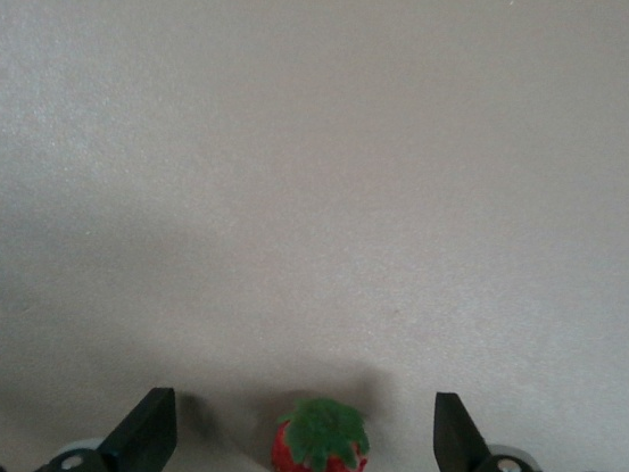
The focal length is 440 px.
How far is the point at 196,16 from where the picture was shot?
16.6 centimetres

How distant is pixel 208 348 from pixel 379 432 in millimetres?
70

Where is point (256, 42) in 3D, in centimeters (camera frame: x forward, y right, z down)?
(16.8, -2.2, -7.3)

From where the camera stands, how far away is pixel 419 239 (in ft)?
0.56

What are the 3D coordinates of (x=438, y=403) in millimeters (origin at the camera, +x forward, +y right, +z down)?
(139, 40, 54)

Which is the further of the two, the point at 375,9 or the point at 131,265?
the point at 375,9

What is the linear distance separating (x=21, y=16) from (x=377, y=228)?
144mm

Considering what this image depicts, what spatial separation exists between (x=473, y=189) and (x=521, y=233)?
0.090 ft

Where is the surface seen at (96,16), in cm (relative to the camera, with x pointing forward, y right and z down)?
(16.0, -7.7, -7.7)

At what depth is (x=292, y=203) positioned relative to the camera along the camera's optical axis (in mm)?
165

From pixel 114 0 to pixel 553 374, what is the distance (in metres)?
0.22

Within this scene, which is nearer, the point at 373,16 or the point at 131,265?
the point at 131,265

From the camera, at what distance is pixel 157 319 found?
153 mm

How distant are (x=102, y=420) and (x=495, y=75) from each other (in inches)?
7.81

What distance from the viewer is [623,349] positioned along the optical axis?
0.18 meters

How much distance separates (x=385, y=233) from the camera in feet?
0.55

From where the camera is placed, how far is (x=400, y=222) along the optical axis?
17.0 centimetres

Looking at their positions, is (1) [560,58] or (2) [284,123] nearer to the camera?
(2) [284,123]

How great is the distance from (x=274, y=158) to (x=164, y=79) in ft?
0.16

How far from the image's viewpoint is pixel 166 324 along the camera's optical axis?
0.15 metres

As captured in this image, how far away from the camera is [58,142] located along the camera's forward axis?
0.506 ft
